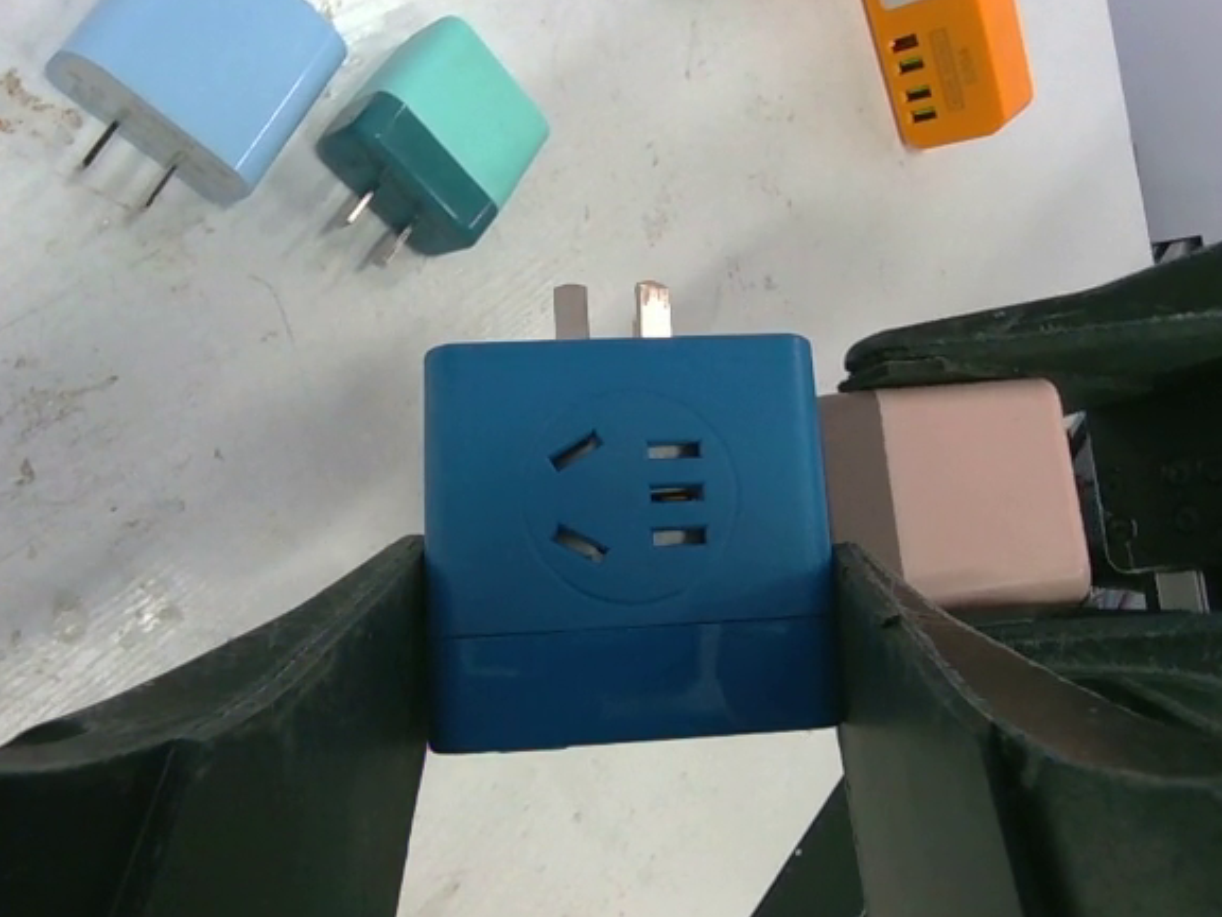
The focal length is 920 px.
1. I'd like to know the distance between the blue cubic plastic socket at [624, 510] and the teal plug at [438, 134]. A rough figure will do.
~135 mm
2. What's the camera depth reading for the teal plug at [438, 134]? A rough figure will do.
~222 mm
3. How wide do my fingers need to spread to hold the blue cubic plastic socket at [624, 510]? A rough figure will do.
~57 mm
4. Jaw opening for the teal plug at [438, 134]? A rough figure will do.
~50 mm
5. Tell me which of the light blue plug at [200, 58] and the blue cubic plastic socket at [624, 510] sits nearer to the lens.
the blue cubic plastic socket
